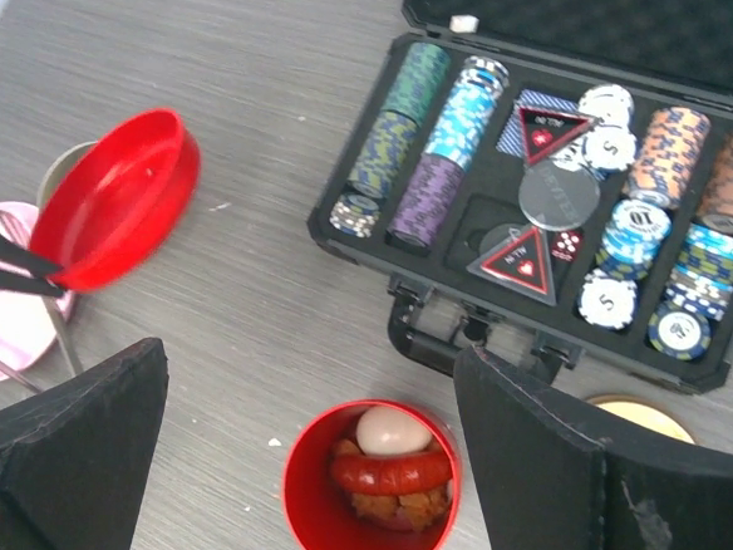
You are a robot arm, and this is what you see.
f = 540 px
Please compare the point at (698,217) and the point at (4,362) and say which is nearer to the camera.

the point at (698,217)

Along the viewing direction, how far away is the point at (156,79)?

~60.5 cm

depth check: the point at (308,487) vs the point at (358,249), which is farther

the point at (358,249)

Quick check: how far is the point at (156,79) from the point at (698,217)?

~54.8 cm

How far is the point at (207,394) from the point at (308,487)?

~18.2 cm

